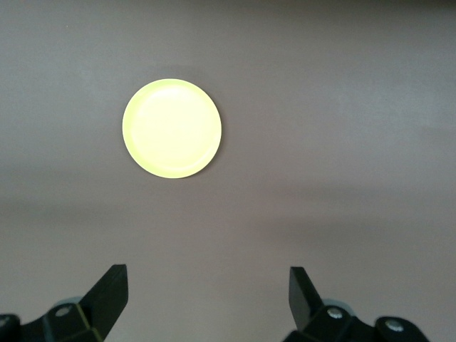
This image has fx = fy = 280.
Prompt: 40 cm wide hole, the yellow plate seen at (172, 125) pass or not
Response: Yes

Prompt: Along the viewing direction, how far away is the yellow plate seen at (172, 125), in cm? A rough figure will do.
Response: 53 cm

